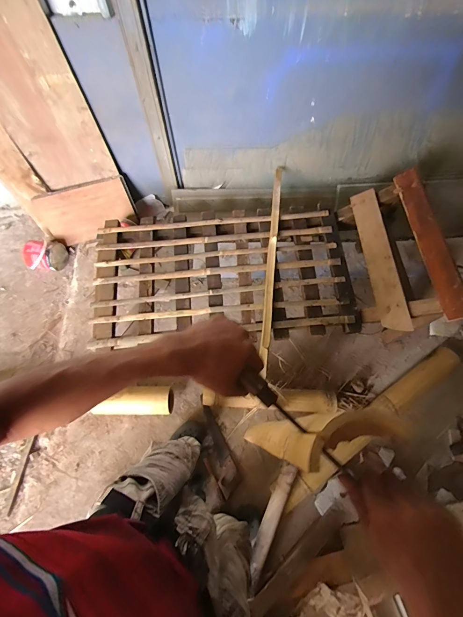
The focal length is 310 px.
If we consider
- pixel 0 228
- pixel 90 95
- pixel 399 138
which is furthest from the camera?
pixel 0 228

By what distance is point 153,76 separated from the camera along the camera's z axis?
1.185 m

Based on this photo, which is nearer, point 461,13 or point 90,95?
point 461,13

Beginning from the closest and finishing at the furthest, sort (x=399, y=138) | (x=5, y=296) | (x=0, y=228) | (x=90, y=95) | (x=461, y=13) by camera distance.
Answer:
1. (x=461, y=13)
2. (x=90, y=95)
3. (x=399, y=138)
4. (x=5, y=296)
5. (x=0, y=228)

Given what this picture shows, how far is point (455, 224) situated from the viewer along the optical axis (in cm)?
164.6

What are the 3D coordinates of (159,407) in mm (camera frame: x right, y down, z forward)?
(-304, 421, 1301)

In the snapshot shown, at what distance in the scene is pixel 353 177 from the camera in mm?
1556

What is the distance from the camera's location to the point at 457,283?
3.538ft

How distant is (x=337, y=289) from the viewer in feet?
4.220

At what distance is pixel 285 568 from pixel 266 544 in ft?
0.353

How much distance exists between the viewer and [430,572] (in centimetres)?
28.4

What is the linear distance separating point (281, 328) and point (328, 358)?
423 millimetres

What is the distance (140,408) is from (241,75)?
1427mm

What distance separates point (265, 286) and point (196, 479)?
0.868m

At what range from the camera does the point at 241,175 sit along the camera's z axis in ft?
5.136

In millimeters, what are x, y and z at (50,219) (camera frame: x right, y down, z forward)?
(-993, -486, 1681)

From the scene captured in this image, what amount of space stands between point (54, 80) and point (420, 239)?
5.033 feet

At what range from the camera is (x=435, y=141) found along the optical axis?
1.411 meters

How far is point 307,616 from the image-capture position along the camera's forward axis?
3.666ft

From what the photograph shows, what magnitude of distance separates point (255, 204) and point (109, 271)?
2.689 ft

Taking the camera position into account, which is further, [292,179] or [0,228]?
[0,228]

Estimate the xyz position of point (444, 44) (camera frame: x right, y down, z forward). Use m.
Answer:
(0.765, -0.946, 1.100)

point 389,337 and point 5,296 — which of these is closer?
point 389,337
